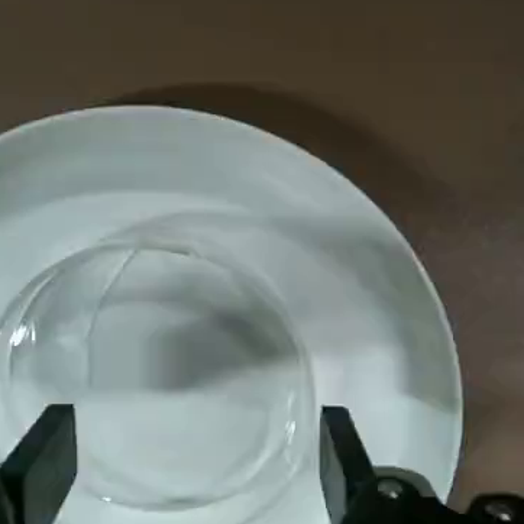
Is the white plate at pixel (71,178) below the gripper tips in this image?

No.

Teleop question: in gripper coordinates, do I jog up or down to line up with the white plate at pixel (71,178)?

Shift up.

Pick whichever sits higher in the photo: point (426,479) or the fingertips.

The fingertips are higher in the photo.

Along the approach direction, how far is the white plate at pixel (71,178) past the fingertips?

Approximately 1.9 centimeters.

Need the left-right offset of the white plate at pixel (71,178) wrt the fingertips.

Roughly 3.9 centimeters to the left.

